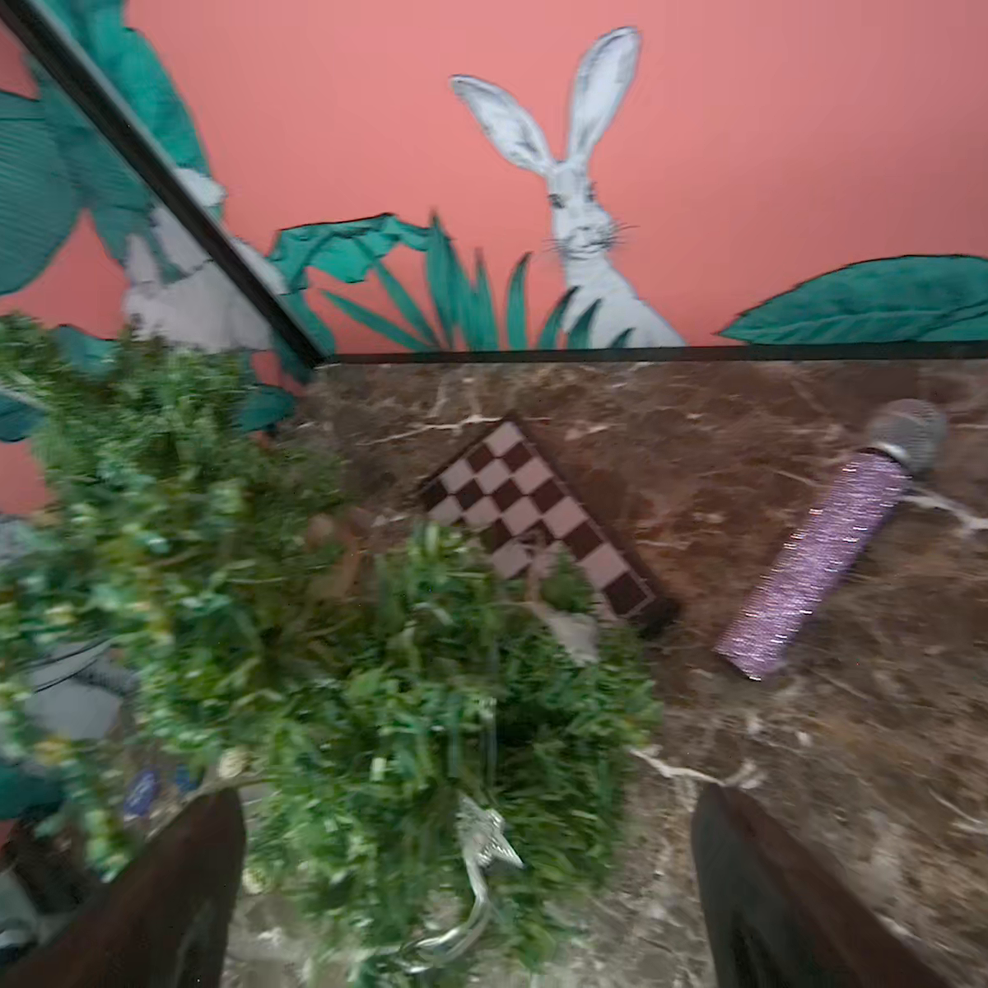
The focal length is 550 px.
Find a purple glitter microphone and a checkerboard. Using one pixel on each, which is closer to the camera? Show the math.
Purple glitter microphone: at (907, 430), depth ≈ 40.8 cm
Checkerboard: at (501, 491), depth ≈ 57.6 cm
Compare the depths: 40.8 < 57.6
Closer: purple glitter microphone
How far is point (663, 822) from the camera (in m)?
0.40
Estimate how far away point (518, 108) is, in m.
0.49
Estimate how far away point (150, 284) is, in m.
0.75
